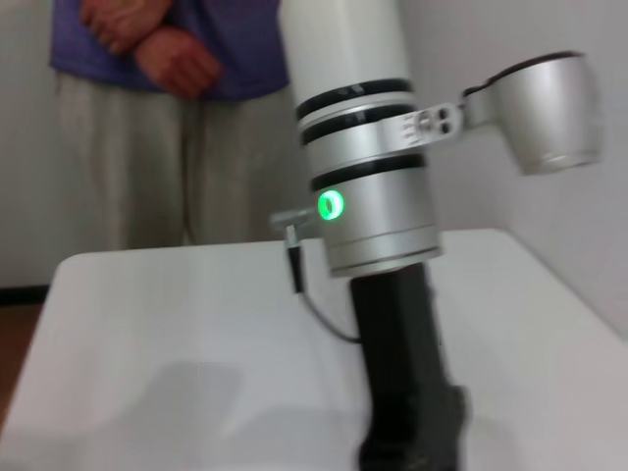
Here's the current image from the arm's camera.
the point at <318, 419> observed depth - 19.0 inches
the person at pixel <158, 98> observed depth - 35.7 inches
the point at <135, 444> observed depth - 17.8 inches
the point at <613, 441> observed depth - 18.9 inches
the point at <259, 245> observed depth - 29.1 inches
the point at <321, 420> observed depth - 19.0 inches
